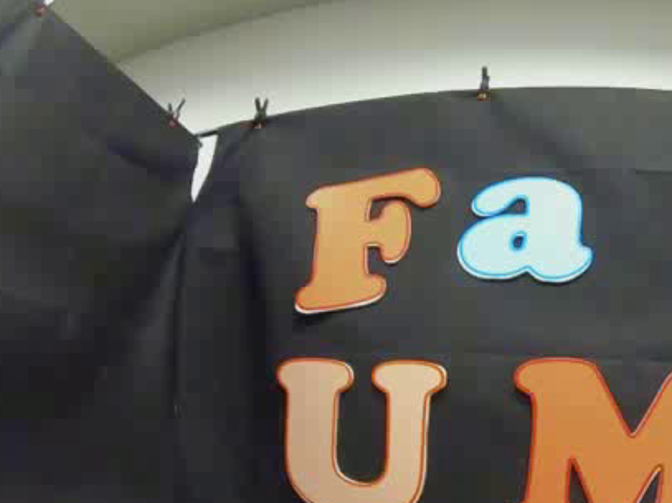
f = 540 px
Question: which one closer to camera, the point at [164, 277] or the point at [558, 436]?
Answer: the point at [558, 436]

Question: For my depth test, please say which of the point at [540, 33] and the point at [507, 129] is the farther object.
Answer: the point at [540, 33]

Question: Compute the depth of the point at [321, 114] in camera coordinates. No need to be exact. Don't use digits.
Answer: one hundred twenty-eight centimetres

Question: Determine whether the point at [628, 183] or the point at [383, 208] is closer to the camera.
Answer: the point at [628, 183]

